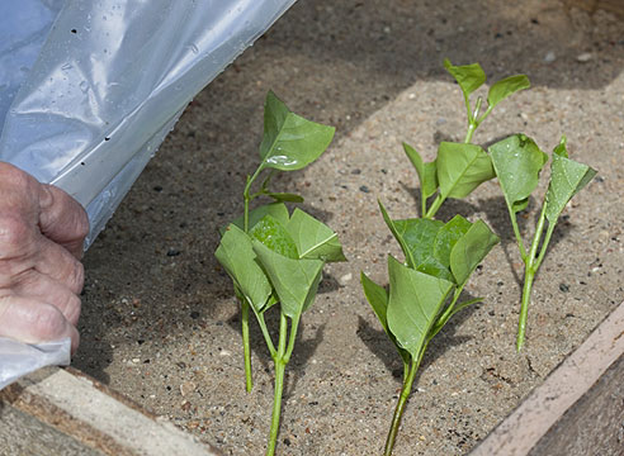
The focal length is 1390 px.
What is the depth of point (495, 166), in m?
0.816
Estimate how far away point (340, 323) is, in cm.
83.8
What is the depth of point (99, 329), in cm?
82.3
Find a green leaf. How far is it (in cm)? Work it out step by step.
Position in the image: (414, 304)
Opposite edges: (412, 356), (414, 270)
Apparent span = sqrt((414 - 412)**2 + (356 - 270)**2) = 86 px
Actual span ~ 4.4 cm
Depth = focal length * actual span / apparent span = 1390 * 4.4 / 86 = 71.1 cm
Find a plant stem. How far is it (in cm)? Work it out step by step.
Position in the image: (529, 279)
Opposite edges: (516, 350), (544, 202)
Apparent span = sqrt((544 - 516)**2 + (350 - 202)**2) = 151 px
Actual span ~ 8.8 cm
Depth = focal length * actual span / apparent span = 1390 * 8.8 / 151 = 81.0 cm
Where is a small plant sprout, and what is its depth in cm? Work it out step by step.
Position in the image: (516, 198)
Opposite edges: (519, 350), (534, 142)
Apparent span = sqrt((534 - 519)**2 + (350 - 142)**2) = 209 px
Actual span ~ 12.3 cm
Depth = focal length * actual span / apparent span = 1390 * 12.3 / 209 = 81.8 cm
